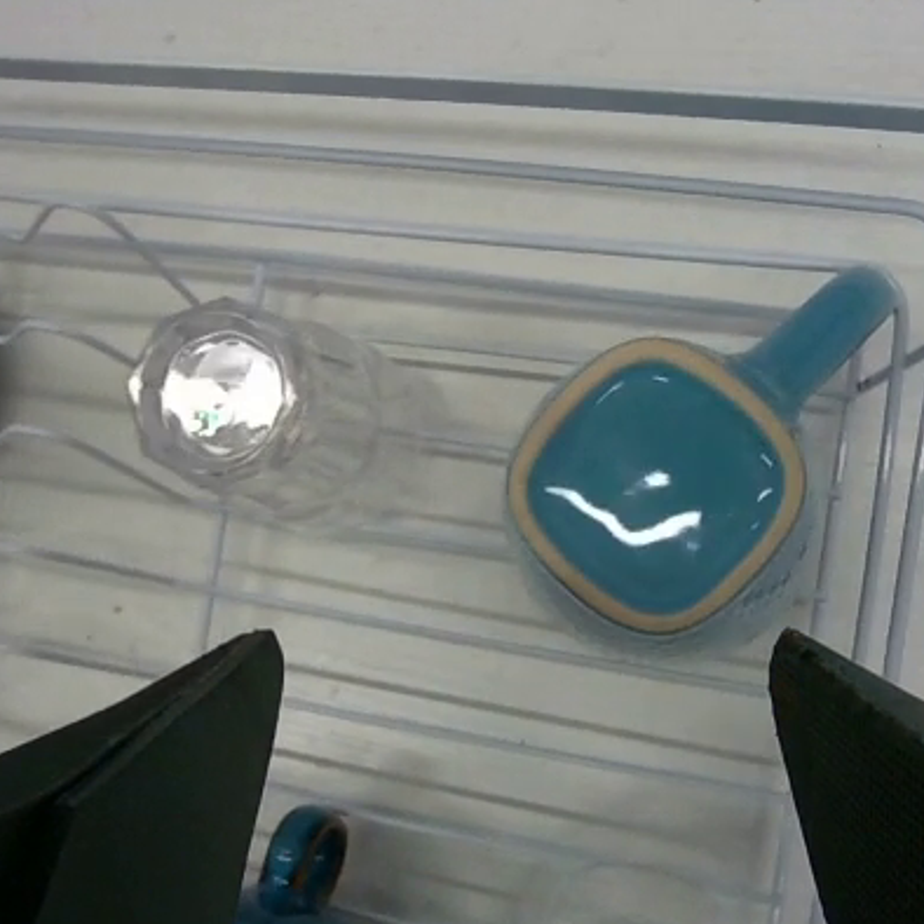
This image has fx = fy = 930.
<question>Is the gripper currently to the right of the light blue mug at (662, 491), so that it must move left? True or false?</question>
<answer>false</answer>
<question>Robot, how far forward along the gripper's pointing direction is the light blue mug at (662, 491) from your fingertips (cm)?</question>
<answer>3.1</answer>
